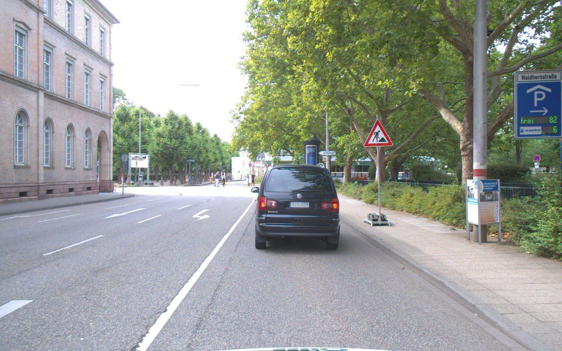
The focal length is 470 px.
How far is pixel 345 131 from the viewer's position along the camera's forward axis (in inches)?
1550

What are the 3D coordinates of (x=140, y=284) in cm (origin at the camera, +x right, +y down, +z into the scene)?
(-199, 146, 650)

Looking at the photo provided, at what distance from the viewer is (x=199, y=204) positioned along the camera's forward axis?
79.1 feet

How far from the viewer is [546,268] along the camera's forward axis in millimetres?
7249

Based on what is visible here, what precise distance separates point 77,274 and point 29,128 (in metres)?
21.3

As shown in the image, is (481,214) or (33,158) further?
(33,158)

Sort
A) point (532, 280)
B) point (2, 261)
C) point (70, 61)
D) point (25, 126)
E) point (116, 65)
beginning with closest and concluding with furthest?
1. point (532, 280)
2. point (2, 261)
3. point (25, 126)
4. point (70, 61)
5. point (116, 65)

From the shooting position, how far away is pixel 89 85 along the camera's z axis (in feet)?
114

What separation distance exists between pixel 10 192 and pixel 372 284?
22124 mm

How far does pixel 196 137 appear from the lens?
258 feet

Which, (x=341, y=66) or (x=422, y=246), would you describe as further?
(x=341, y=66)

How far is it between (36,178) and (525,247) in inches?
982

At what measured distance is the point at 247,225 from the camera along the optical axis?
562 inches

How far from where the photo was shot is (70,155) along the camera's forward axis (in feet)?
104

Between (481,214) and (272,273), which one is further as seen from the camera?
(481,214)

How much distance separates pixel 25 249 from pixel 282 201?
5023 mm

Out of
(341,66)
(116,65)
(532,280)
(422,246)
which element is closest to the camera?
(532,280)

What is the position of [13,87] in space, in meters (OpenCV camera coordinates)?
(-13.57, -4.08, 23.61)

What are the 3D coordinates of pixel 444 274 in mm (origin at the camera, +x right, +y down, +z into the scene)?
(2328, 1422, 6945)

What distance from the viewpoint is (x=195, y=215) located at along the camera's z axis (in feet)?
57.4

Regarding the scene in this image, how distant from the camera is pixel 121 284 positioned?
640cm

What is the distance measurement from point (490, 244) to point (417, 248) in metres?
1.55

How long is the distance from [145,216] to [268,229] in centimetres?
932
